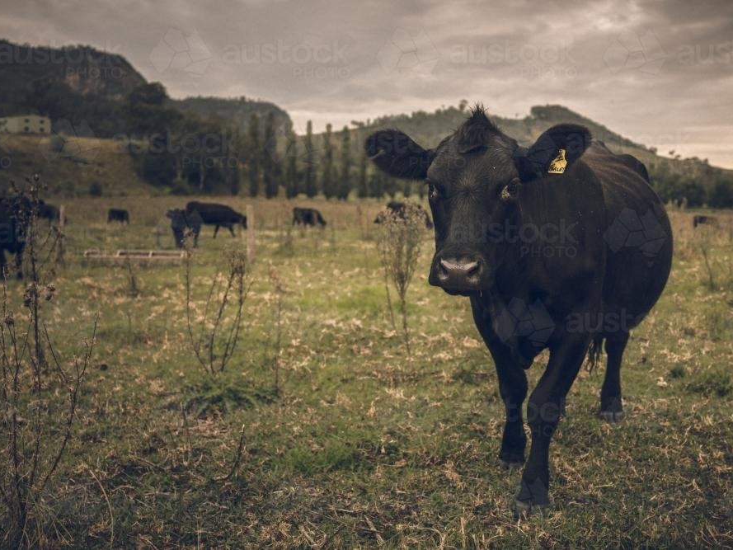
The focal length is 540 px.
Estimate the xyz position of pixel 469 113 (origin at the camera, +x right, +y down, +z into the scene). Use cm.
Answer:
(70, -110, 370)

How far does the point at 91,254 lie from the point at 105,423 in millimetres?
10341

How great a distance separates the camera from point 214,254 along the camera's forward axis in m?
16.6

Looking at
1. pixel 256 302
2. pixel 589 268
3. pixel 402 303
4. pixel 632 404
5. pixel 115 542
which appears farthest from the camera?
pixel 256 302

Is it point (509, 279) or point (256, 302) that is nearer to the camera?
point (509, 279)

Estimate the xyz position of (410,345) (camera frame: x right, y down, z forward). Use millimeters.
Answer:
(561, 903, 6987)

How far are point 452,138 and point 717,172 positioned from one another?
5939cm

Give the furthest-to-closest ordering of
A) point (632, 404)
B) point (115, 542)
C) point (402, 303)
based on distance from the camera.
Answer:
1. point (402, 303)
2. point (632, 404)
3. point (115, 542)

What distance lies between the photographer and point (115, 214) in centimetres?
2411

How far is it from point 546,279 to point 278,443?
7.87 ft

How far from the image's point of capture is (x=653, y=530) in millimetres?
3022

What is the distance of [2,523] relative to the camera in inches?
112

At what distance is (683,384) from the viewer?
5.49 metres

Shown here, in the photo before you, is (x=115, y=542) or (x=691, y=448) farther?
(x=691, y=448)

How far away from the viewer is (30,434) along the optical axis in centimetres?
430

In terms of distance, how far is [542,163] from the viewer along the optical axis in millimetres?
3259

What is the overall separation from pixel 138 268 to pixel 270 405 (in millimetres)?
9485

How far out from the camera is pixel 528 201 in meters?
3.46

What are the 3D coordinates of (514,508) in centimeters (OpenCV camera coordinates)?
(91, 143, 333)

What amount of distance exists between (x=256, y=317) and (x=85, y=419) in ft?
12.8

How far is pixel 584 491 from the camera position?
3.54 m

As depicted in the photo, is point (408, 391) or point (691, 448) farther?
point (408, 391)

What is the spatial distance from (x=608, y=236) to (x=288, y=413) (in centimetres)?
303
